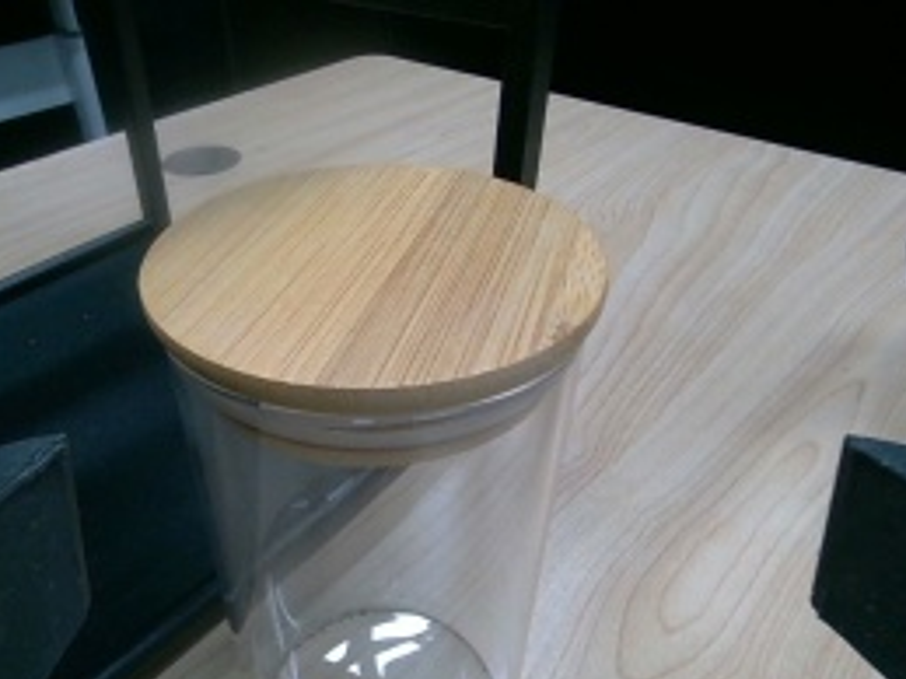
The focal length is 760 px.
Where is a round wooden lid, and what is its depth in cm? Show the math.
Location: (362, 288)
Edges: (141, 288), (603, 288)
Size in the image = 603 - 141 = 462 px
True size ~ 6.4 cm
Distance = focal length * true size / size in the image = 760 * 6.4 / 462 = 10.5 cm
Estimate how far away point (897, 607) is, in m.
0.080
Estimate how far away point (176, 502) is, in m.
0.233
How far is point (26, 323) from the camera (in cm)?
31.0
